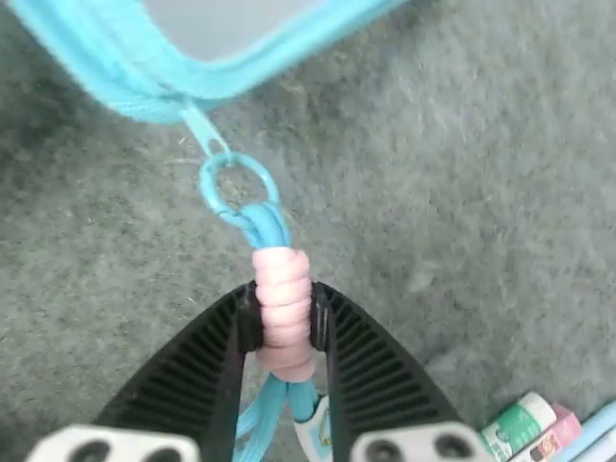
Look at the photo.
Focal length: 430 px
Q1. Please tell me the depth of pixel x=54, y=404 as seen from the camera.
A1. 21.5 cm

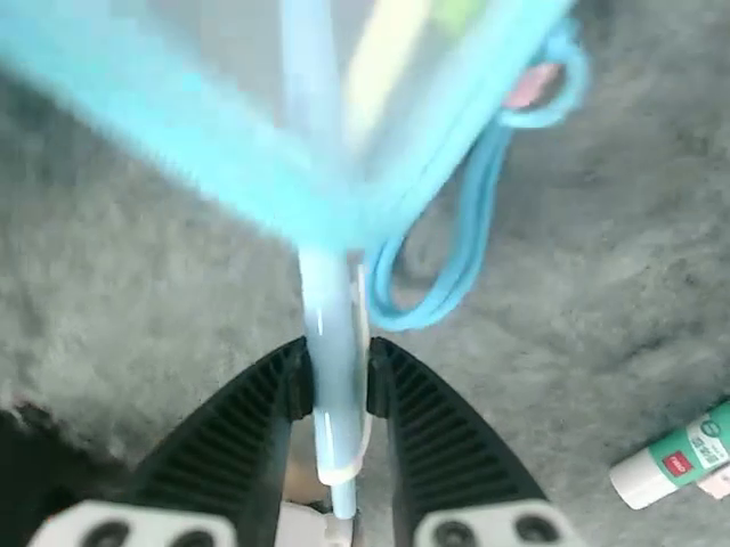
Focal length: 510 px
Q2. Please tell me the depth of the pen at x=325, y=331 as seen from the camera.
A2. 12.5 cm

